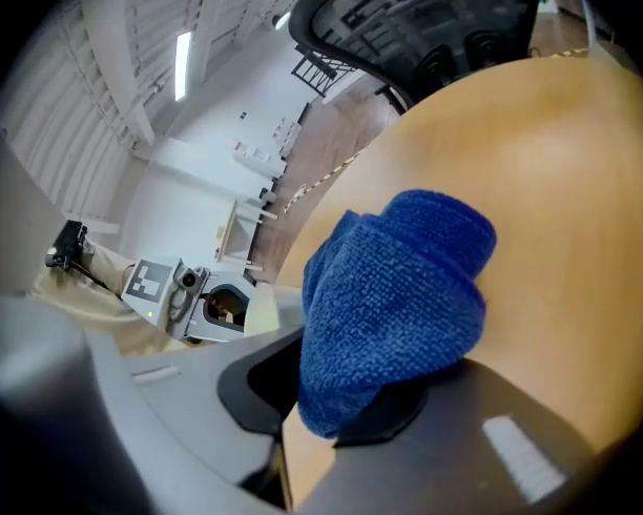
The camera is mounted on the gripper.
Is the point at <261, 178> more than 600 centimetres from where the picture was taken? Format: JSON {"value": false}
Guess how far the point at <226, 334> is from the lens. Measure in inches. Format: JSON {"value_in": 6}
